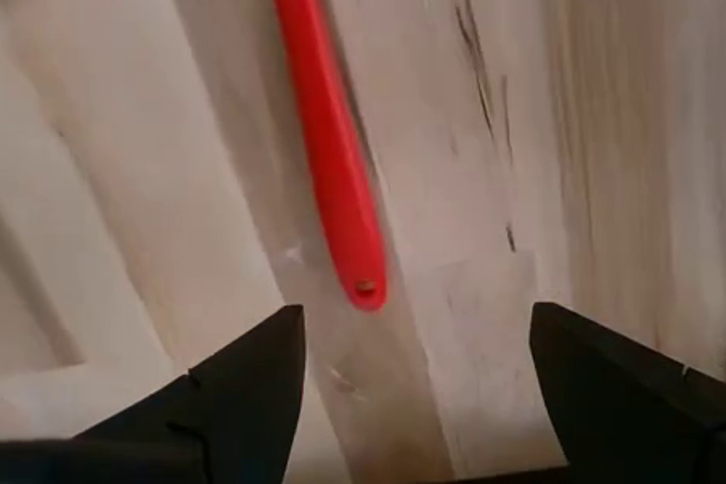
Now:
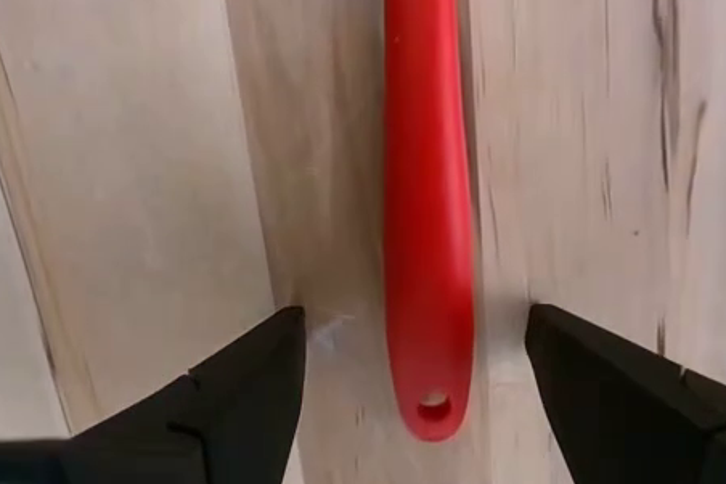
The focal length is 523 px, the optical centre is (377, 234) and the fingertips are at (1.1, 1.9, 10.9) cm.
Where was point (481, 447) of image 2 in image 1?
[404, 309]
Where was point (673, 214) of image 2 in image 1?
[500, 152]
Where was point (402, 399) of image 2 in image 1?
[347, 288]
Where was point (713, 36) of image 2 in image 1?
[502, 33]
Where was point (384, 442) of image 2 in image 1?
[344, 316]
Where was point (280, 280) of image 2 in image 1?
[260, 224]
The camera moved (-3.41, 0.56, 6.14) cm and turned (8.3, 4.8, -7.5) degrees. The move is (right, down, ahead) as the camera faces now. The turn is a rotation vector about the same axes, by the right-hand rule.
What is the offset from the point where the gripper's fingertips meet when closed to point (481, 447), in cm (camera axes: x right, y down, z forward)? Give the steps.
In image 1: (404, 309)
Lens distortion: small
With the camera's turn undone = (404, 309) rotated by (-8.3, -4.8, 7.5) degrees = (345, 388)
Shift in x = 345 - 481 = -136 px
Pixels from centre = 345 - 377 = -32 px
Depth = (focal length × move right - pixels from centre × move ahead) / shift = (523 × (-3.41) - (-32) × 6.14) / (-136) = (-1783.43 - (-196.48)) / (-136) = -1586.95 / (-136) = 11.7 cm
Right of the camera = (x - centre x) × depth / focal length = (481 - 377) × 11.7 / 523 = 2.3 cm
Down from the camera = (y - centre y) × depth / focal length = (447 - 234) × 11.7 / 523 = 4.8 cm
Offset = (right, down, depth) - fingertips = (2.3, 4.8, 11.7) - (1.1, 1.9, 10.9) = (1.2, 2.9, 0.8) cm
Is that point where the fingertips would close? no
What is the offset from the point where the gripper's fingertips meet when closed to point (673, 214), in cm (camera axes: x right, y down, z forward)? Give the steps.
In image 1: (500, 152)
Lens distortion: small
With the camera's turn undone = (500, 152) rotated by (-8.3, -4.8, 7.5) degrees = (458, 242)
Shift in x = 458 - 673 = -215 px
Pixels from centre = 458 - 377 = 81 px
Depth = (focal length × move right - pixels from centre × move ahead) / shift = (523 × (-3.41) - 81 × 6.14) / (-215) = (-1783.43 - 497.34) / (-215) = -2280.77 / (-215) = 10.6 cm
Right of the camera = (x - centre x) × depth / focal length = (673 - 377) × 10.6 / 523 = 6.0 cm
Down from the camera = (y - centre y) × depth / focal length = (214 - 234) × 10.6 / 523 = -0.4 cm
Offset = (right, down, depth) - fingertips = (6.0, -0.4, 10.6) - (1.1, 1.9, 10.9) = (4.9, -2.3, -0.3) cm
Is that point where the fingertips would close? no
